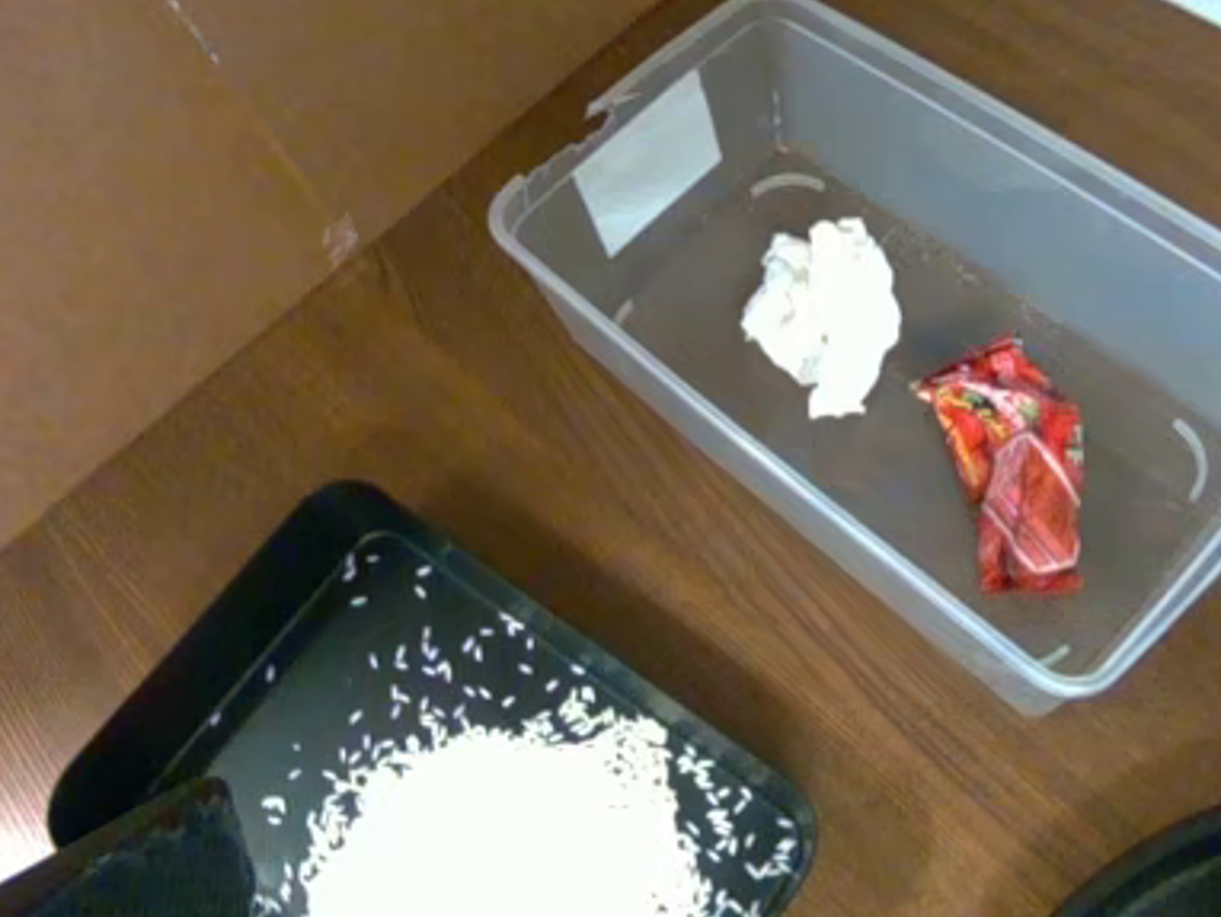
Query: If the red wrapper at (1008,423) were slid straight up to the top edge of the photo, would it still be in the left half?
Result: no
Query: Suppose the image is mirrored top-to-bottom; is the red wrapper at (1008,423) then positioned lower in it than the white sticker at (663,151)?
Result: no
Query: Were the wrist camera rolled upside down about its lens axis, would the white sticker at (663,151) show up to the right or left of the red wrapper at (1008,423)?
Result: right
